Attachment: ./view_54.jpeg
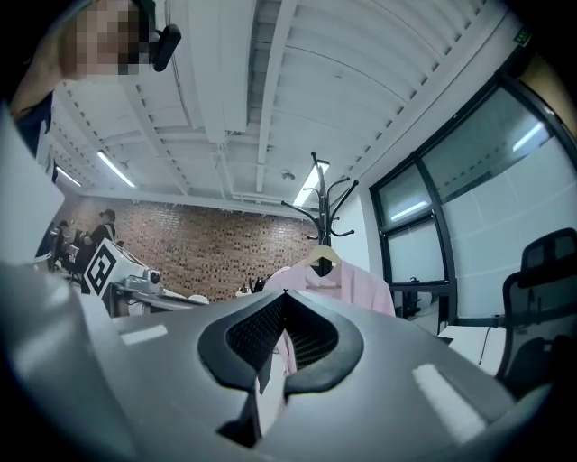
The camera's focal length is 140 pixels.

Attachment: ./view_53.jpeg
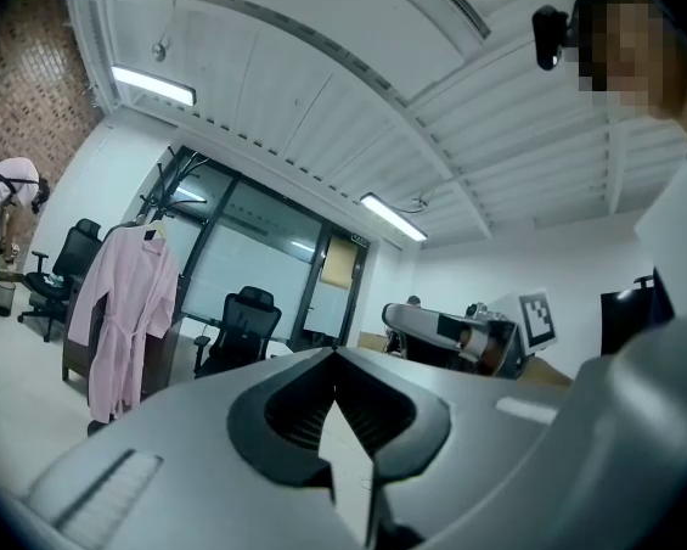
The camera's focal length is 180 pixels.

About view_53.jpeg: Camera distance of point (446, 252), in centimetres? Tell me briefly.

Around 292 cm.

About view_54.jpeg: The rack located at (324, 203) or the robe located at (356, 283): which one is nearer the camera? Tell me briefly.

The closer one is the robe.

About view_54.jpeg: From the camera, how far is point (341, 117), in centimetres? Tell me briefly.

It's about 131 cm away.

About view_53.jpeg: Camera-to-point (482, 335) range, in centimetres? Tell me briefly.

Around 14 cm.

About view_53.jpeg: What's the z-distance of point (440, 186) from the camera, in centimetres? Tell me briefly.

Point (440, 186) sits about 200 cm away.

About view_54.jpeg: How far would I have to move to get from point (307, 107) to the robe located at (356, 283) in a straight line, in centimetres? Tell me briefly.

That's roughly 179 cm.

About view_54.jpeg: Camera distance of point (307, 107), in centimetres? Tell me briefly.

It's 124 cm away.

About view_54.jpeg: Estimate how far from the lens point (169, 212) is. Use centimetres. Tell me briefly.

Point (169, 212) sits about 254 cm away.

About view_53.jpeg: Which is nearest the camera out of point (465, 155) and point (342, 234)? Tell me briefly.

The nearer one is point (465, 155).

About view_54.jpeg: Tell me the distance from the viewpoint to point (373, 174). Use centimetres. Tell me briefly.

Roughly 185 cm from the viewpoint.

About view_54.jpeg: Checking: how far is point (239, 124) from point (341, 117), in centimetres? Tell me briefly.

119 cm or so.

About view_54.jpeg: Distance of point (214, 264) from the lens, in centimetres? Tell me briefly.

I'd say 250 cm.

